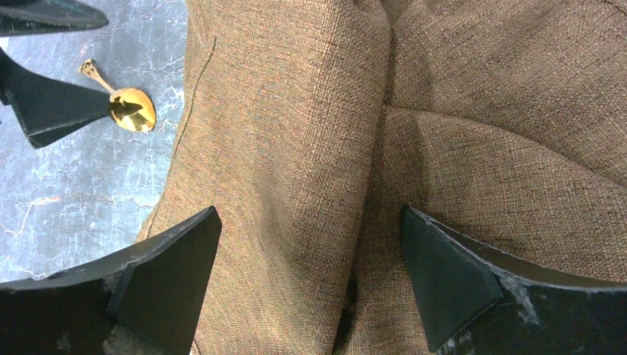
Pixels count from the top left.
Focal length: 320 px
What's the left-right separation from the fingertips to the gold spoon? Measure in millimetres. Answer in a sentence.
=> Seen from the wrist camera, the gold spoon is offset from the fingertips by 153 mm left.
Would a 60 mm advance of the TCP along its approach vector fall short of the gold spoon? Return a boolean.
=> True
What lateral offset separates the cloth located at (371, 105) from the gripper's fingertips? Measure in millimetres. Answer in a sentence.
=> The lateral shift required before the jaws line up with the cloth is 24 mm right.
